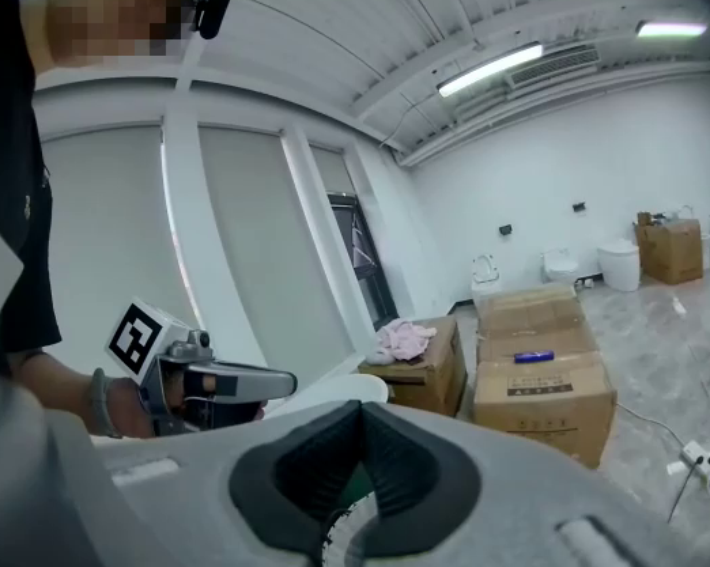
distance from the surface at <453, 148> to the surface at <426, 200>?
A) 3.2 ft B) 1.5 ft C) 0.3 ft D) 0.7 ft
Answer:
A) 3.2 ft
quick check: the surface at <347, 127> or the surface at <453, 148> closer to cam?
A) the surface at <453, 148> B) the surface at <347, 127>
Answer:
B) the surface at <347, 127>
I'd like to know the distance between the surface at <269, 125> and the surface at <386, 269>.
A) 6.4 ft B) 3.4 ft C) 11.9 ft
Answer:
A) 6.4 ft
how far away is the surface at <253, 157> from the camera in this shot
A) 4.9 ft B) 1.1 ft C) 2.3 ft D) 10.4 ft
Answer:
A) 4.9 ft
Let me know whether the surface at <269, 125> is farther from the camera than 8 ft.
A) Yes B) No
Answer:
B) No
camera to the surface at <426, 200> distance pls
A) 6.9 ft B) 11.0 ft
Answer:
B) 11.0 ft
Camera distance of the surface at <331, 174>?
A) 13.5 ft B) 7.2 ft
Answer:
B) 7.2 ft
